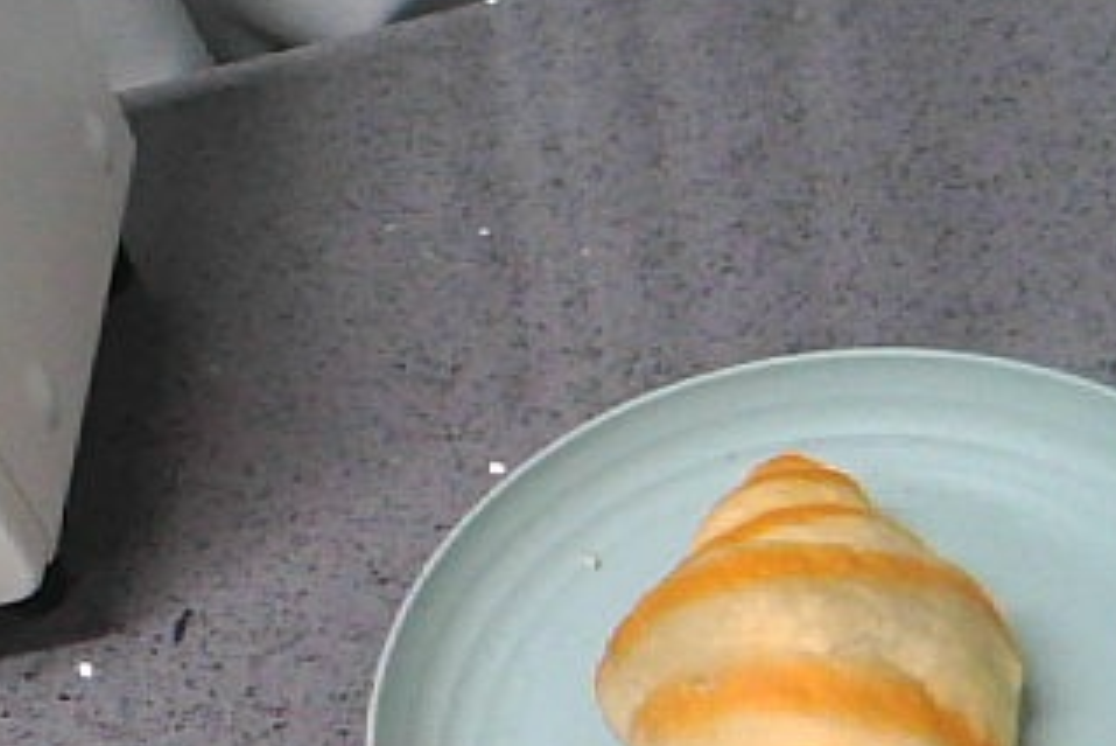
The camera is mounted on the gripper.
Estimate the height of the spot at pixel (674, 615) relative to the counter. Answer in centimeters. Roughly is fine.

Its height is 5 centimeters.

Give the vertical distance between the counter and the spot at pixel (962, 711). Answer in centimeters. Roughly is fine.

Its height is 3 centimeters.

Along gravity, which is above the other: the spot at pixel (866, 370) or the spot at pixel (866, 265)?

The spot at pixel (866, 370) is higher.

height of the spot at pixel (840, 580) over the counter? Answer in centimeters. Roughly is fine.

It's 5 centimeters up.

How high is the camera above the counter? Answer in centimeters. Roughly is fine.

The camera is at 31 centimeters.

